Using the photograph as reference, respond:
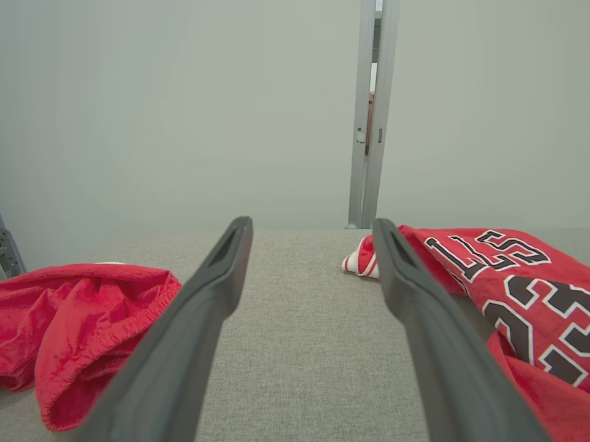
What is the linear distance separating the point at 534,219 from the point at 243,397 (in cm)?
94.6

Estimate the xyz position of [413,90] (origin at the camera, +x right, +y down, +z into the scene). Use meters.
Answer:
(0.279, -0.308, 0.691)

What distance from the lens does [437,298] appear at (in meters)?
0.076

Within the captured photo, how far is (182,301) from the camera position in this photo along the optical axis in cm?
7.3

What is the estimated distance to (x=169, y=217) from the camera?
823 mm

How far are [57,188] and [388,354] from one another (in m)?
0.902

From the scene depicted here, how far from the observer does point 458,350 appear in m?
0.063

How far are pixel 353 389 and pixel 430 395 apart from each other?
0.688ft

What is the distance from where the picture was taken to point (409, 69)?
0.672 m

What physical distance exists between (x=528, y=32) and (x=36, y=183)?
49.85 inches

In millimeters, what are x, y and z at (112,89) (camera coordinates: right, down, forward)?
(-425, -306, 686)

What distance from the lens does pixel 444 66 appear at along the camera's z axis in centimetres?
66.9

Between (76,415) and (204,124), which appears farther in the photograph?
(204,124)

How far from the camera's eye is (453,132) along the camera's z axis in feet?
2.401

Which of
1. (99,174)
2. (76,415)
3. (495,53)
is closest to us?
(76,415)

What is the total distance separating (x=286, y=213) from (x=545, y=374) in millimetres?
658

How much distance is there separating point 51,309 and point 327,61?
66.2 centimetres

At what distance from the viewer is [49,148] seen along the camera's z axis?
29.15 inches

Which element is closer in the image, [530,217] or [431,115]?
[431,115]

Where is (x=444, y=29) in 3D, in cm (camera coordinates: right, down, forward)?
(33.2, -42.6, 63.8)

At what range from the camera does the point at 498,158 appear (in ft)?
2.490

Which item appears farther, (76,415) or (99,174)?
(99,174)

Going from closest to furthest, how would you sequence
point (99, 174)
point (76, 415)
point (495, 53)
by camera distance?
point (76, 415) → point (495, 53) → point (99, 174)
